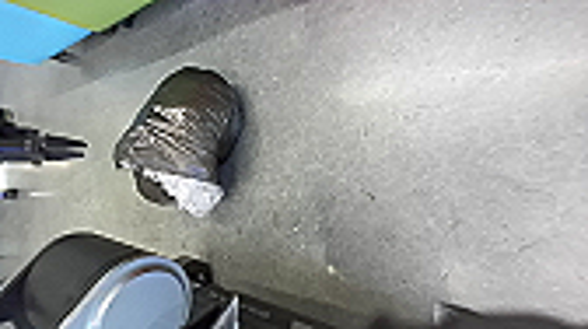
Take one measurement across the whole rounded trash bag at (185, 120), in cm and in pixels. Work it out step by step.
True size ≈ 36.1 cm
Edge pixels: (159, 200), (202, 70)
Size in pixels = √((202 - 159)² + (200 - 70)²) = 137 px
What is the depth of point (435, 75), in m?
0.569
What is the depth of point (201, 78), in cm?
73.5
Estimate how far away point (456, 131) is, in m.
0.543
